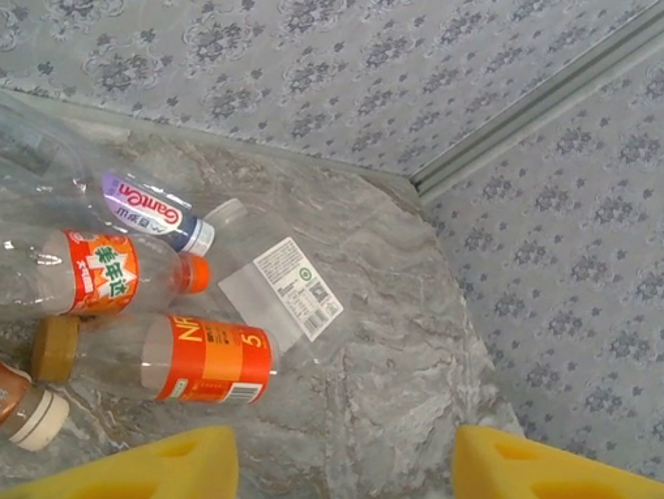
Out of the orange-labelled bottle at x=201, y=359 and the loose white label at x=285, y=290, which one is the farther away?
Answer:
the loose white label
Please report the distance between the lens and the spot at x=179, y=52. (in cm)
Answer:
45.2 centimetres
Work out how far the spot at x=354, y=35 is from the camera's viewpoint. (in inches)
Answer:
20.1 inches
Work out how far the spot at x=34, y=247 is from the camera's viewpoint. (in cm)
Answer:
30.8 centimetres
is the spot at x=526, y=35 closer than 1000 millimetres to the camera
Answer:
yes
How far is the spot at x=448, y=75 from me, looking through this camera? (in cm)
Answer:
63.1 centimetres
